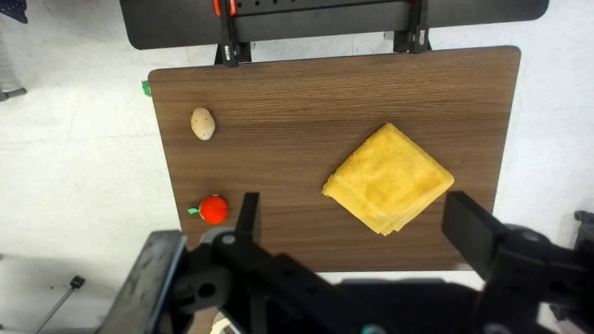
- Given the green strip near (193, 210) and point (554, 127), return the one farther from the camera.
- Point (554, 127)
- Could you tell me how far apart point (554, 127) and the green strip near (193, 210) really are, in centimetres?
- Approx. 125 centimetres
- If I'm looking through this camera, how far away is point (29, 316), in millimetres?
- Approx. 1820 millimetres
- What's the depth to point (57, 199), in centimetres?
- Approx. 151 centimetres
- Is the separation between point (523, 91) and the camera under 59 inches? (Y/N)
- Y
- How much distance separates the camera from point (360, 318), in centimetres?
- Approx. 7 centimetres
